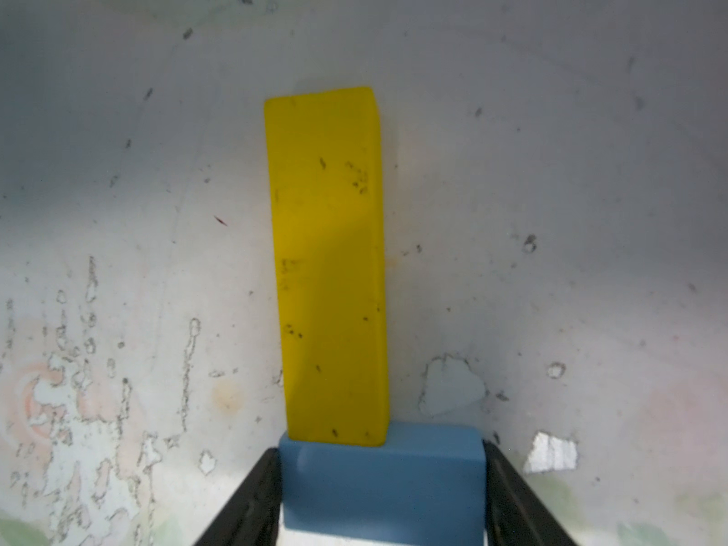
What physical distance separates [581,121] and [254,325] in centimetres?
11.0

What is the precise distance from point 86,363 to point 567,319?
0.548 ft

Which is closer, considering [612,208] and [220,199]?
[612,208]

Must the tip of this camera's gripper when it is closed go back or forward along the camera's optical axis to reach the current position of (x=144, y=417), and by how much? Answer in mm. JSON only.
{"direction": "forward", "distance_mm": 21}

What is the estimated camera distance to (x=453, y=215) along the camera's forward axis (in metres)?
0.087

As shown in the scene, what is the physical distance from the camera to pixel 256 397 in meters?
0.106

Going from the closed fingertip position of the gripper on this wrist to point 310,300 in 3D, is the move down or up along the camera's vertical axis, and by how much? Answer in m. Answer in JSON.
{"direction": "up", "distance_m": 0.046}

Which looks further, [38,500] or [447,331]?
[38,500]

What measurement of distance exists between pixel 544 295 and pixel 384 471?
0.208 ft

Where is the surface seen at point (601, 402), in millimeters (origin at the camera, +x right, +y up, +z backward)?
(67, -34, -85)

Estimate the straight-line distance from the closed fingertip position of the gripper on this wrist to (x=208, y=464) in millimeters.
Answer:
64

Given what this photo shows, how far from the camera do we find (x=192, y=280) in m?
0.105

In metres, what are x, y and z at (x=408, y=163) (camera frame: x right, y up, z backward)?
(0.013, 0.029, -0.088)

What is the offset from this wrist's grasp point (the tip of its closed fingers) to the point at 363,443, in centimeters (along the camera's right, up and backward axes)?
(-0.3, 0.9, 1.0)

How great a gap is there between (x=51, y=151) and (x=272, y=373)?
10.6cm

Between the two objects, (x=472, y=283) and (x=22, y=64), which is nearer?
(x=472, y=283)

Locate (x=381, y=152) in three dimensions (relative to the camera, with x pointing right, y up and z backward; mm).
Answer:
(5, 32, -89)

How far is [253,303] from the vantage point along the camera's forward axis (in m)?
0.102

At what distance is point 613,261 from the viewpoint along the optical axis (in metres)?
0.081

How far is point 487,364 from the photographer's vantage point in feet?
0.293

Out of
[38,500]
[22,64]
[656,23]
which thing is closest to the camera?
[656,23]

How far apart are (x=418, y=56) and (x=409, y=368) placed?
83mm

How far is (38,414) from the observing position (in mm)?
124

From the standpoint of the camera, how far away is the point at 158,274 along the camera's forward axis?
4.24 inches

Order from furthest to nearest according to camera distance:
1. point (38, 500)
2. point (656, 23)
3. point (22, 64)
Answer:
point (38, 500) → point (22, 64) → point (656, 23)

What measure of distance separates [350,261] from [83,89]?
109 mm

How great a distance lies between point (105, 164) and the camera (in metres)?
0.107
